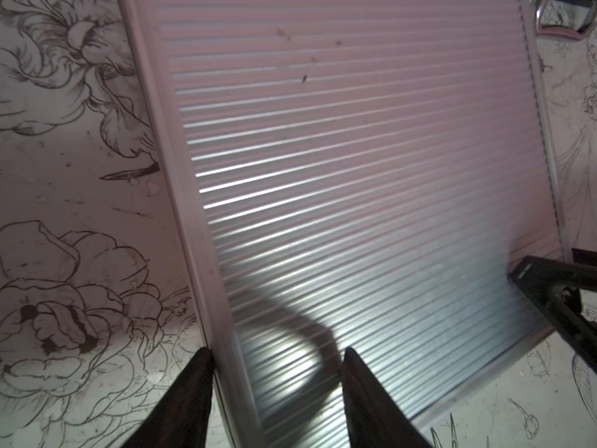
Input: Gripper vs the chrome handle at (554, 31) in the camera picture: move up or move down to point straight at it? Use a full sentence.
Output: In the wrist camera image, pointing straight at the chrome handle at (554, 31) requires the gripper to move up.
Input: What's the sideways correction so the jaws line up with the chrome handle at (554, 31)? I need it in inches. Use a full sentence.
Output: The sideways correction needed to align the end effector with the chrome handle at (554, 31) is 10.5 in to the right.
